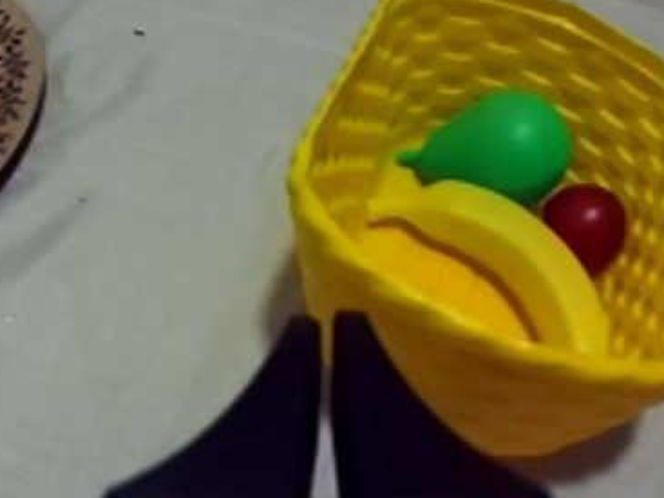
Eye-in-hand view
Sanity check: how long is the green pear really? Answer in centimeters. 7.2 cm
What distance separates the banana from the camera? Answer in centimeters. 33.8 cm
